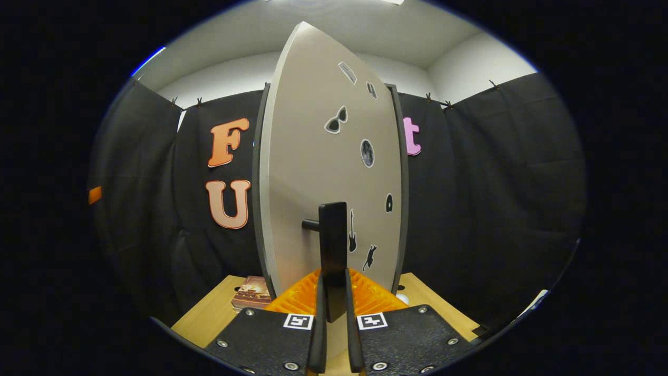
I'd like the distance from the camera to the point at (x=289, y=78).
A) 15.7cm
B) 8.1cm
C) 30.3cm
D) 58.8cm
A
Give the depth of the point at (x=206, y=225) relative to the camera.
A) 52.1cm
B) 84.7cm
B
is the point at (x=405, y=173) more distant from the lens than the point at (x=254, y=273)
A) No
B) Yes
A
